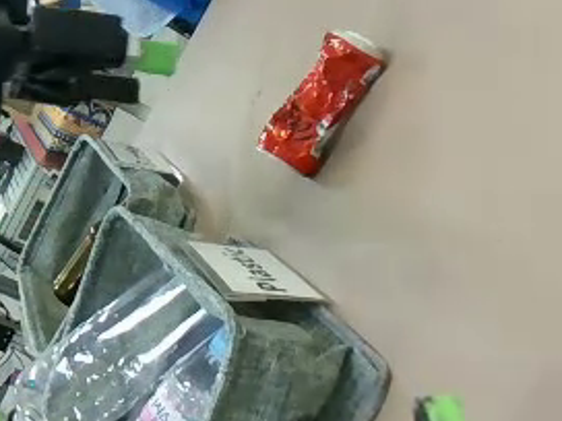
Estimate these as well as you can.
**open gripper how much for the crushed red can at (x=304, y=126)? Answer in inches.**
1.9 inches

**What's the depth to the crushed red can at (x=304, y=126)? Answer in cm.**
60.6 centimeters

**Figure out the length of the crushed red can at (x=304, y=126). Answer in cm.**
12.0 centimeters

